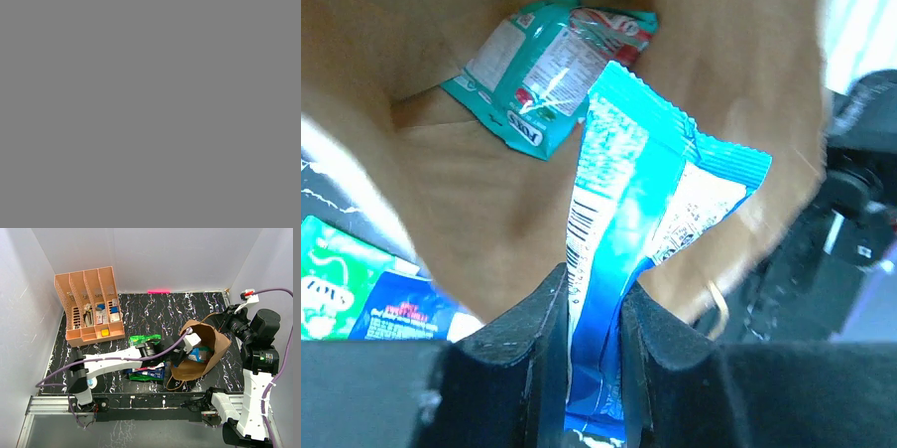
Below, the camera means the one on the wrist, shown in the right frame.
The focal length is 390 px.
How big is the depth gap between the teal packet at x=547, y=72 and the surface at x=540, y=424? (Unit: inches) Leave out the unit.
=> 10.5
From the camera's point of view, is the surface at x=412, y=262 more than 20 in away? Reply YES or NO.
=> NO
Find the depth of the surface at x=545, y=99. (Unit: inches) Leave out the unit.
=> 13.3
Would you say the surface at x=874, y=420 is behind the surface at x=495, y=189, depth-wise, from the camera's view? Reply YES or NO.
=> NO
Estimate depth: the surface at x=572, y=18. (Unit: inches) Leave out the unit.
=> 13.0
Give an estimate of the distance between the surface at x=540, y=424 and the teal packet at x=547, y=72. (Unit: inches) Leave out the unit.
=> 12.4
